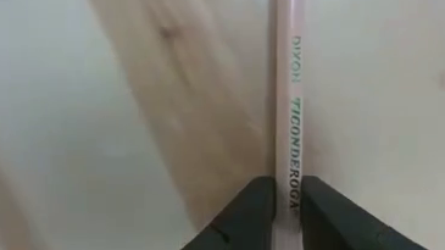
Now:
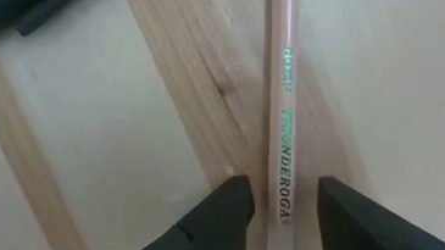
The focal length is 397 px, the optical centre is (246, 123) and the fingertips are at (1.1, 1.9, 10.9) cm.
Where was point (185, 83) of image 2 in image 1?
[128, 32]
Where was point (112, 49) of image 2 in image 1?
out of view
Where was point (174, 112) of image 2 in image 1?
[116, 63]
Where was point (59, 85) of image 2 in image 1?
out of view
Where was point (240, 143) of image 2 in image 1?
[186, 92]
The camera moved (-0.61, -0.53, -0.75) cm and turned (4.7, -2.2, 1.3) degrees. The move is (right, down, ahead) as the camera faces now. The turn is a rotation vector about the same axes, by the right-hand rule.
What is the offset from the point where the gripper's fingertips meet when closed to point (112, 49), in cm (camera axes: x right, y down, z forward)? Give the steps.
Match in image 1: out of view, so can't triangulate
Depth by eye ≈ 9.3 cm
Right of the camera = (x − centre x) × depth ÷ focal length = (112 − 246) × 9.3 ÷ 397 = -3.1 cm
Down from the camera = (y − centre y) × depth ÷ focal length = (49 − 123) × 9.3 ÷ 397 = -1.7 cm
From the fingertips = (right, down, depth) − fingertips = (-3.1, -1.7, 9.3) − (1.1, 1.9, 10.9) = (-4.2, -3.6, -1.6) cm
Between the fingers? no
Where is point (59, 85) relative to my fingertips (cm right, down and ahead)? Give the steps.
Match in image 1: out of view, so can't triangulate
Depth by eye ≈ 9.2 cm
Right of the camera = (x − centre x) × depth ÷ focal length = (59 − 246) × 9.2 ÷ 397 = -4.3 cm
Down from the camera = (y − centre y) × depth ÷ focal length = (85 − 123) × 9.2 ÷ 397 = -0.9 cm
From the fingertips = (right, down, depth) − fingertips = (-4.3, -0.9, 9.2) − (1.1, 1.9, 10.9) = (-5.4, -2.8, -1.7) cm
Between the fingers? no
